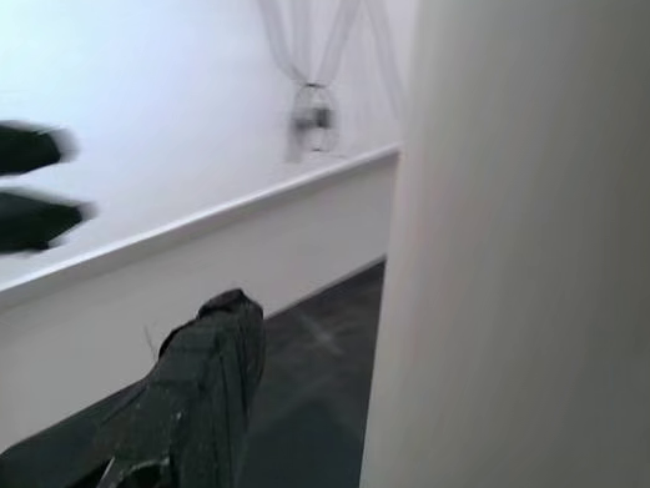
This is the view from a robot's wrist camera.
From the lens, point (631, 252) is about 3.6 centimeters away.
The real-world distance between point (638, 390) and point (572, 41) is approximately 2.8 centimeters.
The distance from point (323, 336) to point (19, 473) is 16.6 centimeters.
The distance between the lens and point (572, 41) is 3.4 centimeters.
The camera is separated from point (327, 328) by 32.1 centimeters.
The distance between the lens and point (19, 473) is 23.9 centimeters.
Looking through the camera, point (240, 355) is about 8.9 centimeters away.
